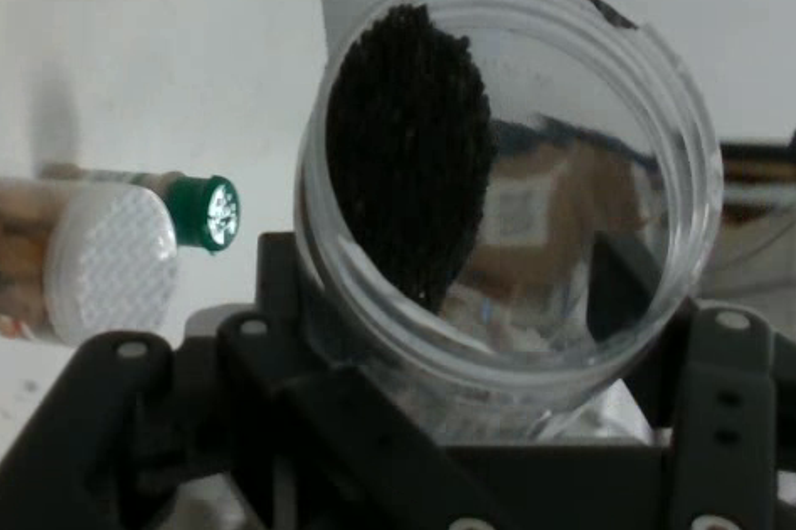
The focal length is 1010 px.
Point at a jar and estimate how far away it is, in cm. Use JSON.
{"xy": [32, 259], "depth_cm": 37.7}
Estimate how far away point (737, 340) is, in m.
0.14
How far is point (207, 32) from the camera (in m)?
0.66
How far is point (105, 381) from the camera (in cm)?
13.0
